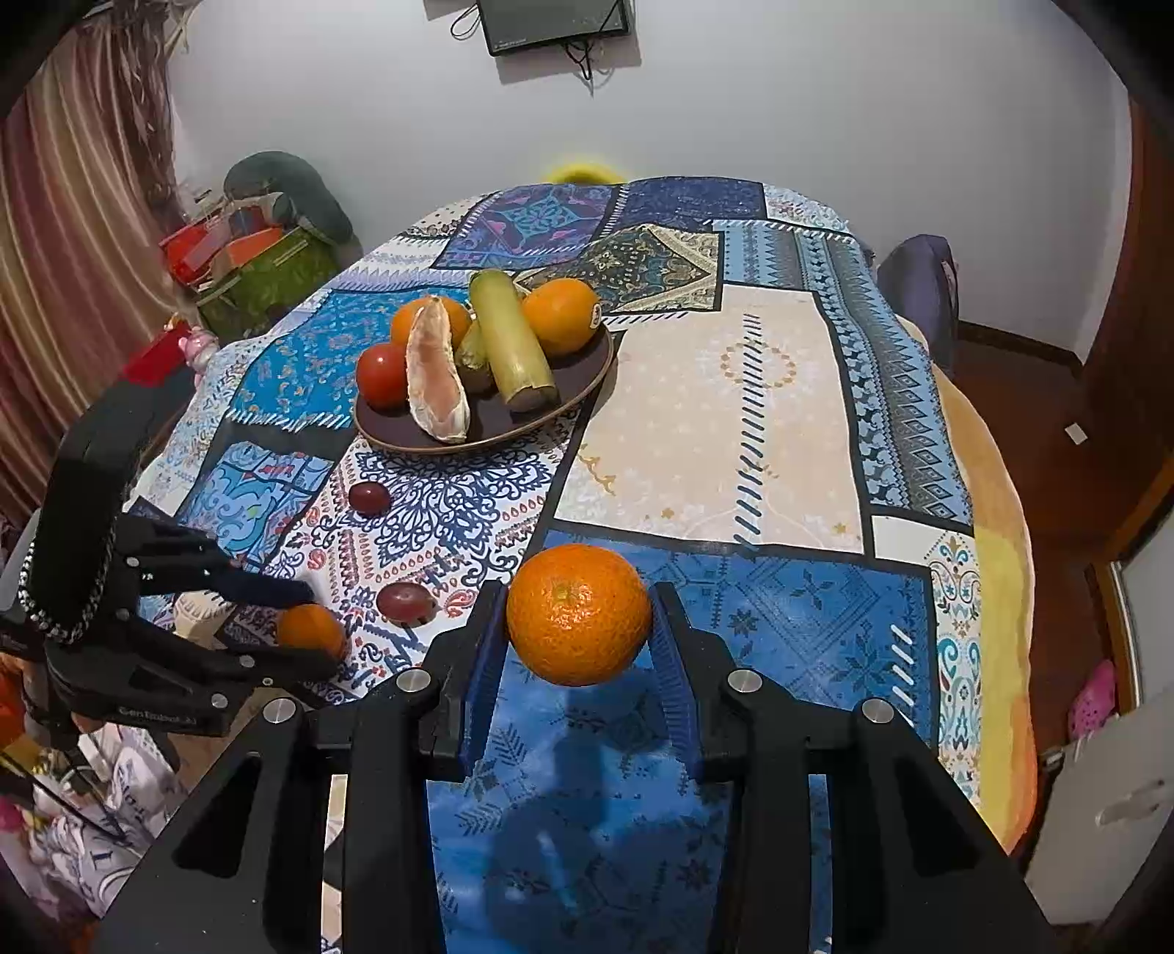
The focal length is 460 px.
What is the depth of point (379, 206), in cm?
129.1
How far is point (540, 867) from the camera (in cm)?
12.3
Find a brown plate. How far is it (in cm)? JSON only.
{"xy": [587, 367], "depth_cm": 29.9}
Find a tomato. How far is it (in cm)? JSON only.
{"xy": [379, 374], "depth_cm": 28.9}
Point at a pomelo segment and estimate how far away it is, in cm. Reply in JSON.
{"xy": [435, 382], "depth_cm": 27.0}
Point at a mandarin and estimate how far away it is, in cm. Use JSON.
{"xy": [579, 615], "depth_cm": 10.1}
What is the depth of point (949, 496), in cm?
20.1
